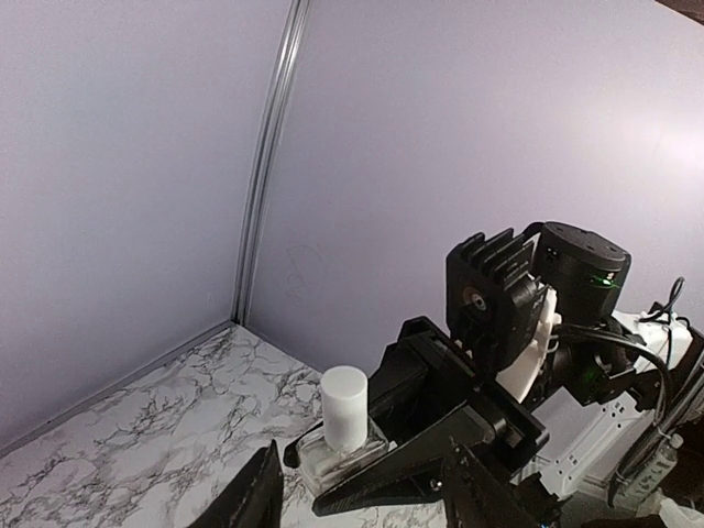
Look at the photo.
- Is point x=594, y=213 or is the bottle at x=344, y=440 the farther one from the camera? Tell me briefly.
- Looks like point x=594, y=213.
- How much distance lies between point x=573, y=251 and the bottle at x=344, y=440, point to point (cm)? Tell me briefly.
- Approximately 15.9 cm.
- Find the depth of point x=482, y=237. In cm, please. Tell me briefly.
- About 12.8 cm from the camera.
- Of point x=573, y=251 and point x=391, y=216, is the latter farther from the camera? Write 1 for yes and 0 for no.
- 1
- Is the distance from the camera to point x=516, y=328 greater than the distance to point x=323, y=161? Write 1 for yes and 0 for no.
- 0
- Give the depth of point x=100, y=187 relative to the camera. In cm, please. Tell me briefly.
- Close to 46.3 cm.
